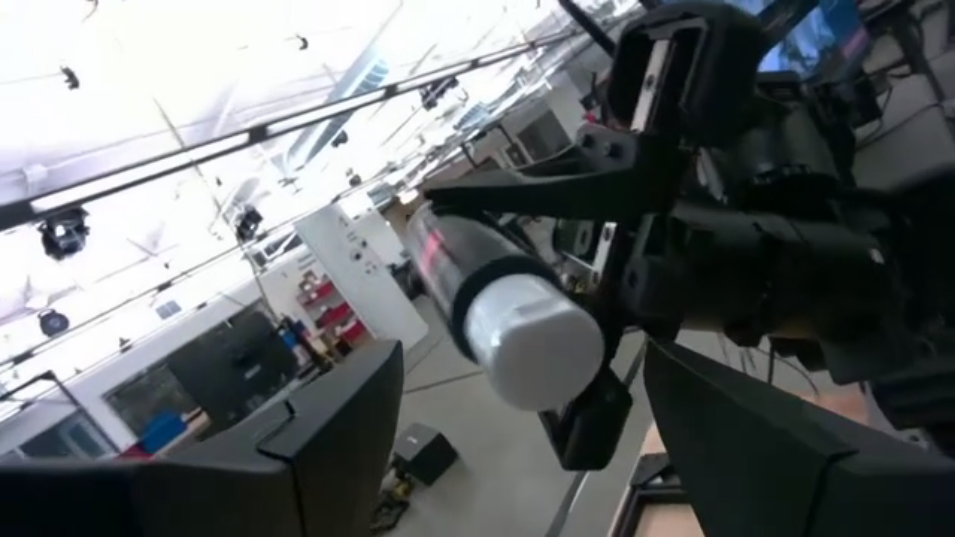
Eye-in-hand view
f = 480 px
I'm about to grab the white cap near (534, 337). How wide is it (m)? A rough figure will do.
Around 0.03 m, I'd say.
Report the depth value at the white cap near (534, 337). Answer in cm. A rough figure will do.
Depth: 10 cm.
